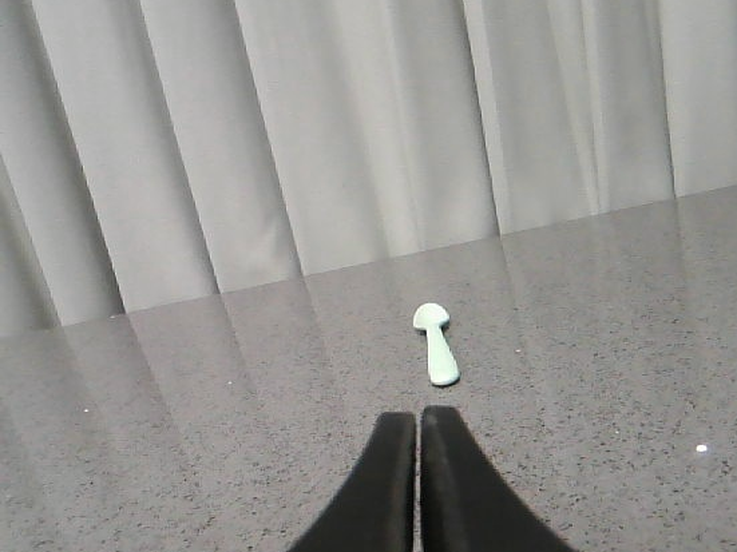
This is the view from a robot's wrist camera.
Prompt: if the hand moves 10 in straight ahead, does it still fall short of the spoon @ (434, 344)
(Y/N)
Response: Y

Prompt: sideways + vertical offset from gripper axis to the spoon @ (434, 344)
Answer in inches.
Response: Move 1.0 in right and 6.7 in down.

